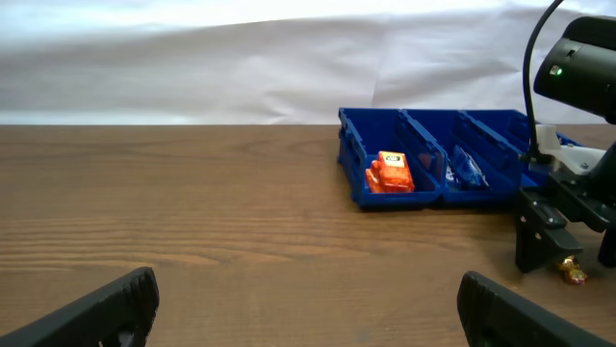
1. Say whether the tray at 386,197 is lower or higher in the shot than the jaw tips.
In the shot, the tray at 386,197 appears higher than the jaw tips.
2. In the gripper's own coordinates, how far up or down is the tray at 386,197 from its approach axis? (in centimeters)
The up/down move of the end effector in its own frame that lines it up with the tray at 386,197 is 12.0 cm down.
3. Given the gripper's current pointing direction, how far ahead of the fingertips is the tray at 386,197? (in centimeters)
26.2 cm along the approach axis.
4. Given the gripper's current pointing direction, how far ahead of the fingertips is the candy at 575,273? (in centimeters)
18.3 cm along the approach axis.
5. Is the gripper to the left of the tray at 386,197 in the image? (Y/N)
Y
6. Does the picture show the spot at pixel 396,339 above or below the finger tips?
In the picture, the spot at pixel 396,339 is below the finger tips.
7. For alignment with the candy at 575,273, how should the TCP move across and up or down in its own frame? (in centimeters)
Move the gripper 26.7 cm to the right and 15.6 cm down.
